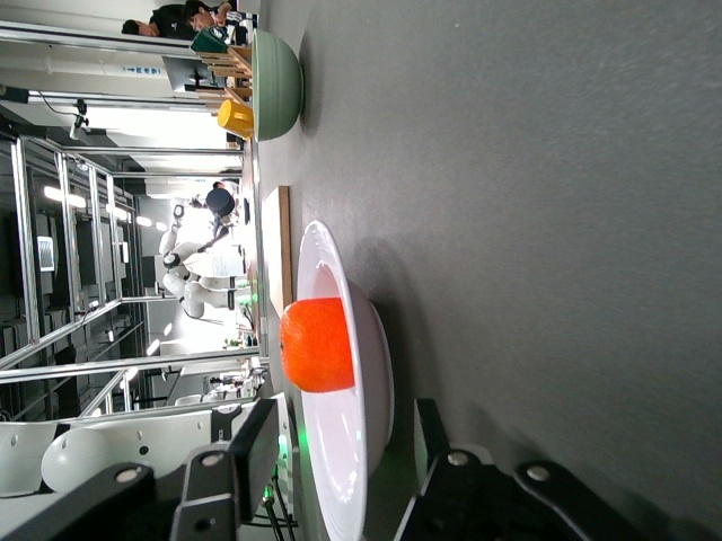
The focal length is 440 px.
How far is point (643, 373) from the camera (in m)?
0.103
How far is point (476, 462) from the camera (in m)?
0.113
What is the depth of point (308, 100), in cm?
50.5
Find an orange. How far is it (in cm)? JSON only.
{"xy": [316, 344], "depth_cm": 27.1}
